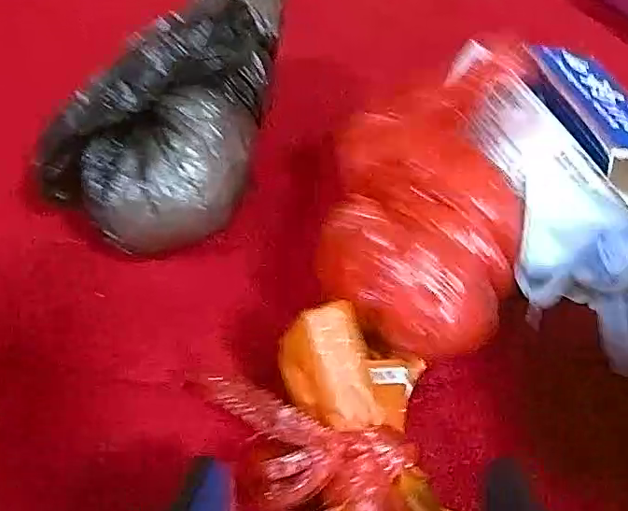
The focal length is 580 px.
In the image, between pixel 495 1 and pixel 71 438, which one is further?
pixel 495 1

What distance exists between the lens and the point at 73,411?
13.8 cm

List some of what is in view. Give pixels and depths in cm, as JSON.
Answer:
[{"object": "red plastic ball", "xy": [416, 242], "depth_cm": 16.1}, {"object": "grey-black bag wad", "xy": [174, 130], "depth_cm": 16.5}]

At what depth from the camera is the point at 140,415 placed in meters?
0.142

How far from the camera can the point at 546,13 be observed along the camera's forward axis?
0.412 metres

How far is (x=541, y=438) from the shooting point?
16.7cm

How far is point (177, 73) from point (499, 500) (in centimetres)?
14.7

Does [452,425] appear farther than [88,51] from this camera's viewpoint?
No

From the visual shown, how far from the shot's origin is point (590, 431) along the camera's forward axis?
17.2cm

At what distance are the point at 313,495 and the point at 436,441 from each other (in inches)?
1.77

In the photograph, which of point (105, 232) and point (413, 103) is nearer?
point (105, 232)

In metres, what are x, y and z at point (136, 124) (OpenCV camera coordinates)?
(-0.054, -0.040, 0.165)

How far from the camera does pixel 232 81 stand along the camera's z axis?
0.179 meters

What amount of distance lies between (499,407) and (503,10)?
33.2cm

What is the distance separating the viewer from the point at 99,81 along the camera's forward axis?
0.162 metres

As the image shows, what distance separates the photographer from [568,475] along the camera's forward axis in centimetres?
16.0

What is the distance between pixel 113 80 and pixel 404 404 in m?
0.127

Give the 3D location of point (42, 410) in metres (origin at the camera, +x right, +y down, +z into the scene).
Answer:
(-0.073, 0.039, 0.136)
